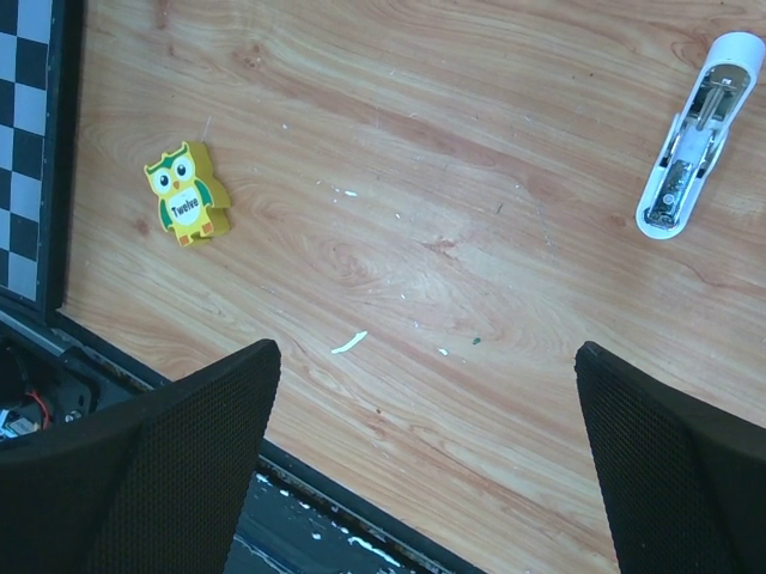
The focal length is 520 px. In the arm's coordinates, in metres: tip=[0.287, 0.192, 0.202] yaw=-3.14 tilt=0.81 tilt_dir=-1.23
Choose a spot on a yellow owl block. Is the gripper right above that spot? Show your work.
Yellow owl block: pixel (192, 194)
Where the gripper would land: (534, 284)
Offset right in the picture ~ -0.250 m
Offset up in the picture ~ 0.058 m
Picture right, in the arm's axes = (cos(yaw), sin(yaw)) = (cos(-3.14), sin(-3.14)) = (-1.000, -0.002)
Picture up, in the arm's axes = (-sin(yaw), cos(yaw)) = (0.002, -1.000)
Move = offset right * picture right + offset up * picture up = -0.250 * (-1.000, -0.002) + 0.058 * (0.002, -1.000) = (0.250, -0.058) m
New position = tip + move = (0.287, 0.192) + (0.250, -0.058) = (0.537, 0.134) m
Distance to move = sqrt(0.250**2 + (-0.058)**2) = 0.257 m
Lined up (within 0.02 m)? 0.257 >= 0.02, so no
